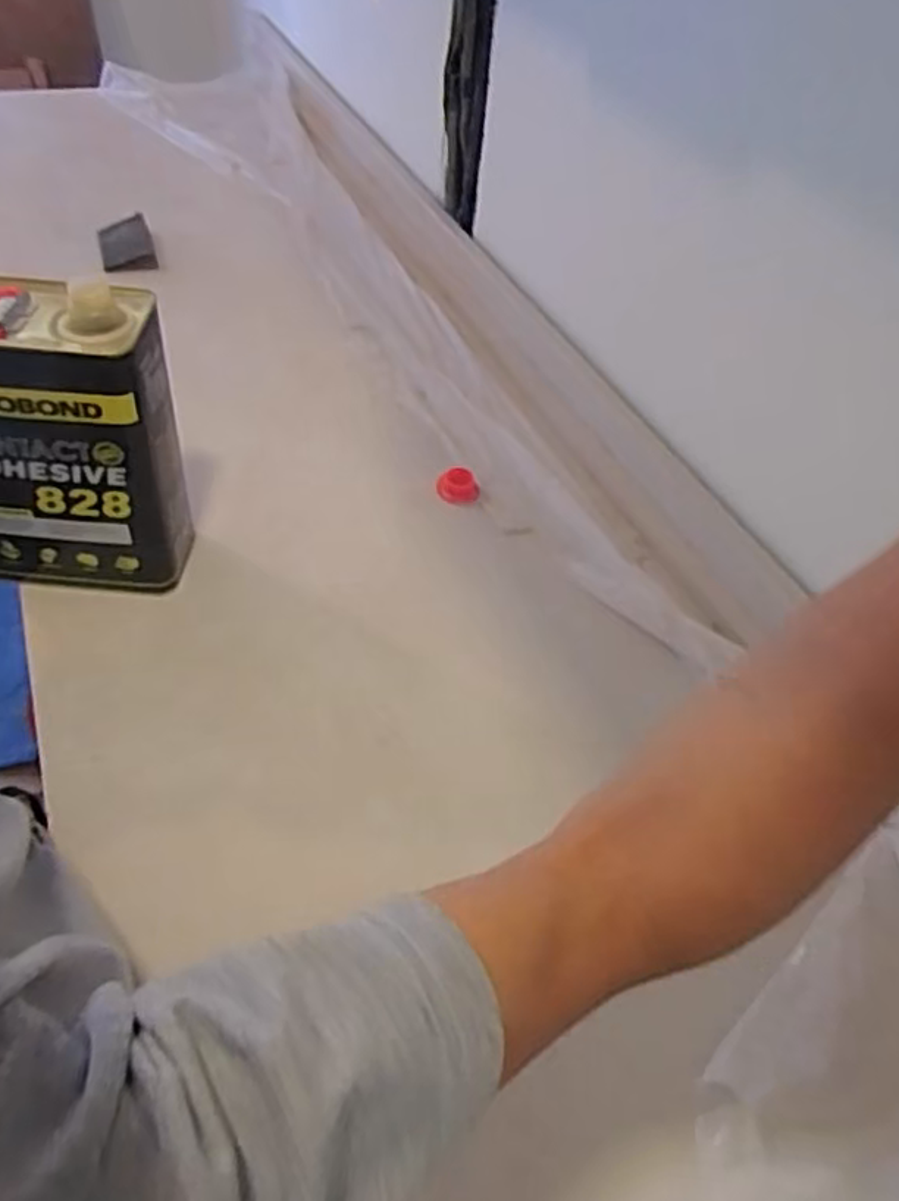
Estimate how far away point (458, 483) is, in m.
0.855
